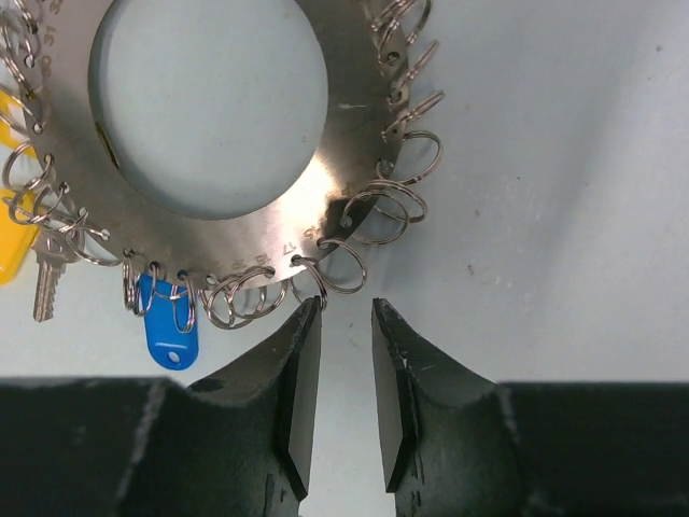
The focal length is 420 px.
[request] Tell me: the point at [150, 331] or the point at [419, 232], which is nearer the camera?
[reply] The point at [419, 232]
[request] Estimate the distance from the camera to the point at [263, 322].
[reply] 17.4 cm
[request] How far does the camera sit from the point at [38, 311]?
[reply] 18.7 cm
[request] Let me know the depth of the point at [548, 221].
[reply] 14.8 cm
